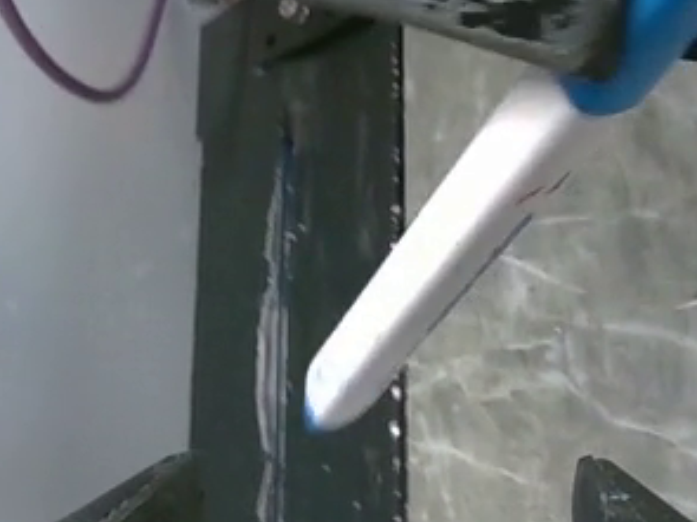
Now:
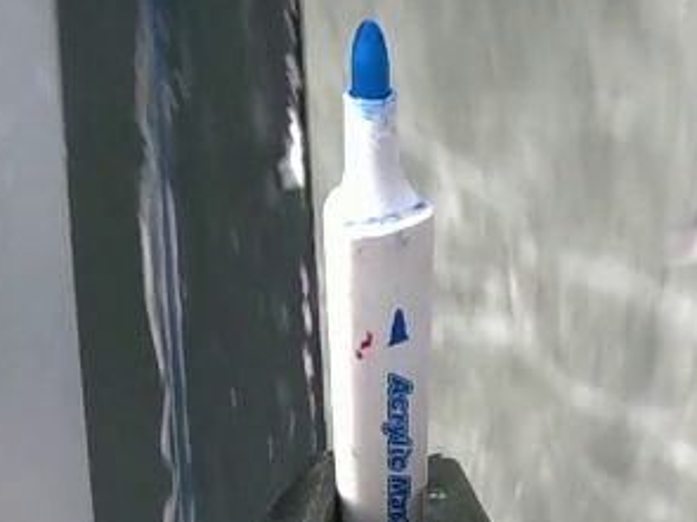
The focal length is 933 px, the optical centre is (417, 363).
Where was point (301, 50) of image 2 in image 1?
[402, 196]
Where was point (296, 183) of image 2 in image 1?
hidden
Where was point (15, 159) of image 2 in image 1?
[149, 297]
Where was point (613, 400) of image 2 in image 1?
[649, 419]
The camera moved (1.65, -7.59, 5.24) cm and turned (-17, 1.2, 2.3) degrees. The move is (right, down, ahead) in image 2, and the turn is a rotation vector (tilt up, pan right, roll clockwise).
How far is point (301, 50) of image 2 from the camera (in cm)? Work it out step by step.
Match in image 1: (402, 196)
Lens distortion: small
With the camera's turn undone = (402, 196) rotated by (17, -1.2, -2.3) degrees = (366, -114)
Parallax in y = -114 − 50 = -164 px
Pixels from centre = -114 − 363 = -477 px
Depth = (focal length × move down − pixels from centre × move ahead) ÷ parallax = (933 × (-7.59) − (-477) × 5.24) ÷ (-164) = (-7081.47 − (-2499.48)) ÷ (-164) = -4581.99 ÷ (-164) = 27.9 cm
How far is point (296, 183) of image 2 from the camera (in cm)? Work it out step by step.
Match in image 1: hidden, so can't triangulate
Estimated depth ≈ 27.4 cm
